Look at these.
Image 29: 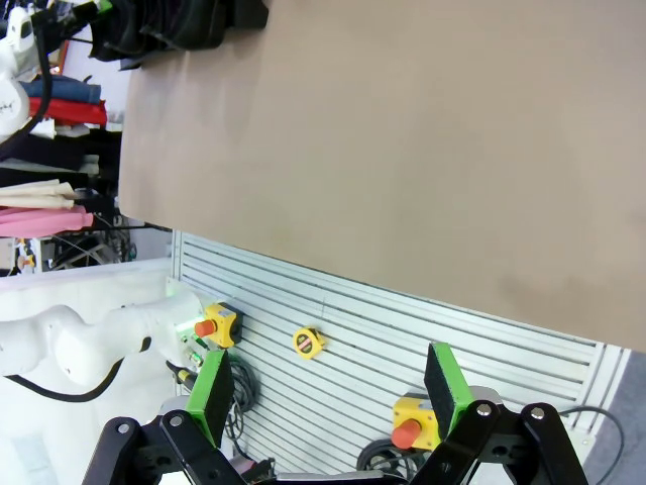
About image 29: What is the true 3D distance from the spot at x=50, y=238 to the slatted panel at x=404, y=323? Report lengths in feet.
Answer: 12.0ft
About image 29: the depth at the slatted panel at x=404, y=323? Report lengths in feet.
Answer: 1.9ft
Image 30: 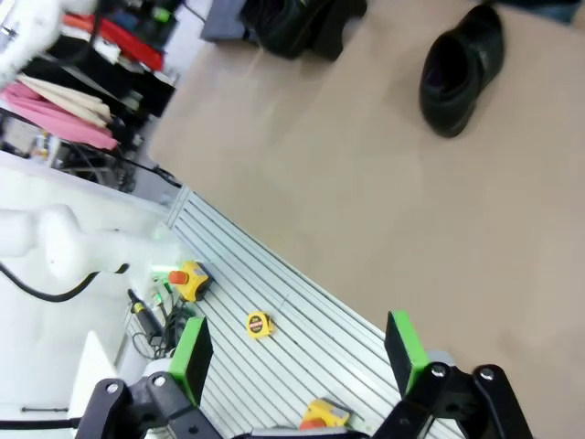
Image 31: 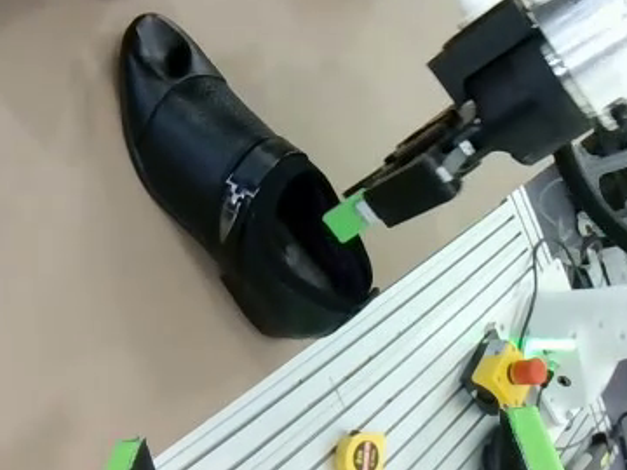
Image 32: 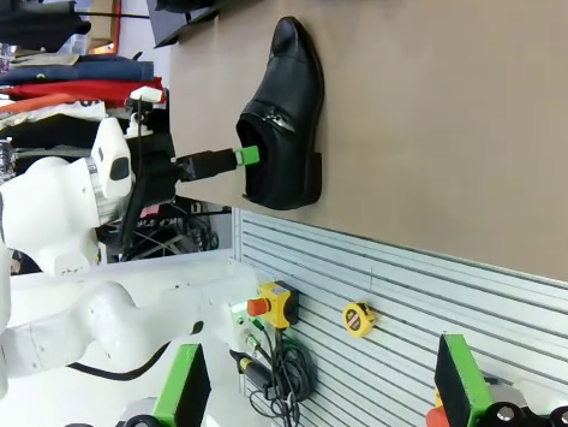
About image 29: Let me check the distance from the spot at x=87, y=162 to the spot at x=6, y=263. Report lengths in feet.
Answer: 7.8ft
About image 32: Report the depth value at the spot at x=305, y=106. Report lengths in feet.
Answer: 1.8ft
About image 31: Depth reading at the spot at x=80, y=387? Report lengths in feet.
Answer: 1.3ft
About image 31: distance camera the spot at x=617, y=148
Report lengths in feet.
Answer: 8.6ft
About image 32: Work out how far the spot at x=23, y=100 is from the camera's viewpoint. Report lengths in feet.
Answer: 5.3ft
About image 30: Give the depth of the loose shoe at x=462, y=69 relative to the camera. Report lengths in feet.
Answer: 1.2ft
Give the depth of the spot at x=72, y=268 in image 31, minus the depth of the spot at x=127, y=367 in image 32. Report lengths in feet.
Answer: -1.3ft
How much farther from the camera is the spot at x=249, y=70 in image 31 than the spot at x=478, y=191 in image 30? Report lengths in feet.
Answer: 0.4ft
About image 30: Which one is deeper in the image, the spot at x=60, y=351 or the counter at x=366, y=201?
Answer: the spot at x=60, y=351
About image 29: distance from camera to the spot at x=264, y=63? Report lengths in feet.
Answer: 1.8ft
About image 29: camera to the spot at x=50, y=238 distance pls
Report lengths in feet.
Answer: 9.6ft
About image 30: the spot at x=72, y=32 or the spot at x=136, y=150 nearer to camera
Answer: the spot at x=72, y=32
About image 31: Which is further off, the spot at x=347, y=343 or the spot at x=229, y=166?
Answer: the spot at x=347, y=343
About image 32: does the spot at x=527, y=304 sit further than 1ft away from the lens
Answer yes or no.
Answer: yes
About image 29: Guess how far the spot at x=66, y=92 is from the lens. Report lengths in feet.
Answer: 4.2ft
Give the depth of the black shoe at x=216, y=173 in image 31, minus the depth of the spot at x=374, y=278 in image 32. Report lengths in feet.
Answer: -1.0ft
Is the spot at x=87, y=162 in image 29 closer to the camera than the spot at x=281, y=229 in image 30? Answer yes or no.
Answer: no
